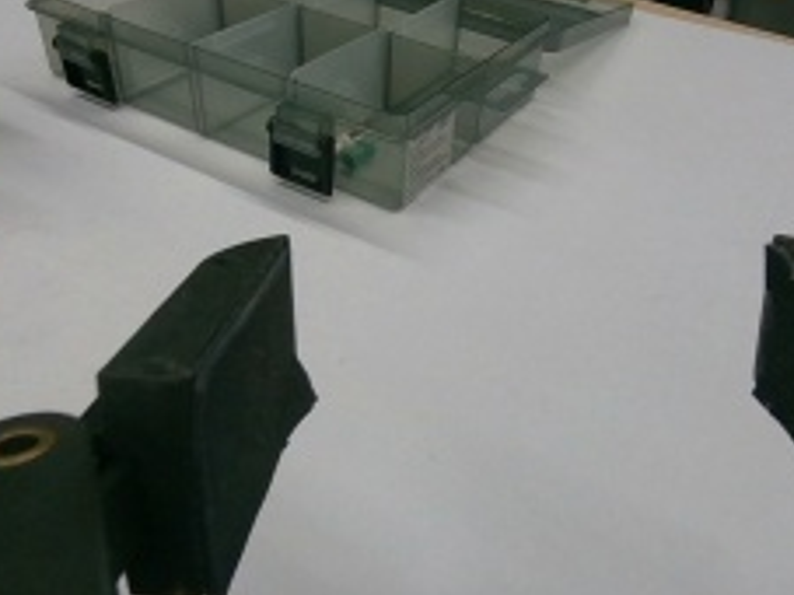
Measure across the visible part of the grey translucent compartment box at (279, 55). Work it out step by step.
Physical span ≈ 21.6 cm
Edges: (29, 5), (523, 104)
Apparent span = √((523 − 29)² + (104 − 5)²) = 504 px
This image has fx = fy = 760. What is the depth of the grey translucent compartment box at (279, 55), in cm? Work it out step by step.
Depth = focal length × physical span ÷ apparent span = 760 × 21.6 ÷ 504 = 32.6 cm
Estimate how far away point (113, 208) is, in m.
0.274
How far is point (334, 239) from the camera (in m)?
0.272
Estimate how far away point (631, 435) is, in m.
0.211
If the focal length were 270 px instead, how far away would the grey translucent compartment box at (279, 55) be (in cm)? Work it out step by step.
Depth = focal length × physical span ÷ apparent span = 270 × 21.6 ÷ 504 = 11.6 cm
